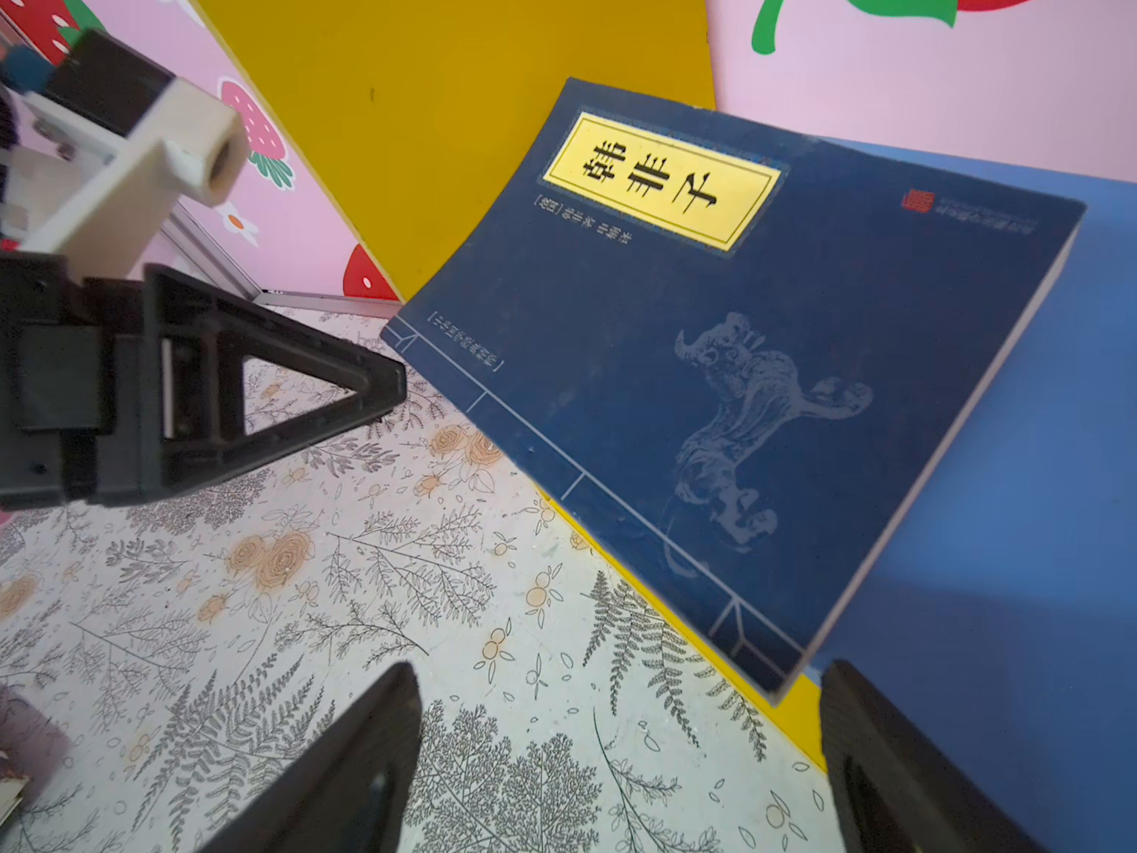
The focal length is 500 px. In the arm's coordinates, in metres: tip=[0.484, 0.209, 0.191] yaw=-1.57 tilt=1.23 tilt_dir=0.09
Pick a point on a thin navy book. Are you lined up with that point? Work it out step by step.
Thin navy book: pixel (724, 376)
Going straight down, the gripper lands at: (712, 812)
Offset right in the picture ~ 0.032 m
Offset up in the picture ~ 0.071 m
Picture right, in the arm's axes = (cos(yaw), sin(yaw)) = (cos(-1.57), sin(-1.57)) = (0.001, -1.000)
Picture up, in the arm's axes = (-sin(yaw), cos(yaw)) = (1.000, 0.001)
Move = offset right * picture right + offset up * picture up = 0.032 * (0.001, -1.000) + 0.071 * (1.000, 0.001) = (0.071, -0.032) m
New position = tip + move = (0.484, 0.209) + (0.071, -0.032) = (0.555, 0.177) m
Distance to move = sqrt(0.071**2 + (-0.032)**2) = 0.078 m
Lined up (within 0.02 m)? 0.078 >= 0.02, so no
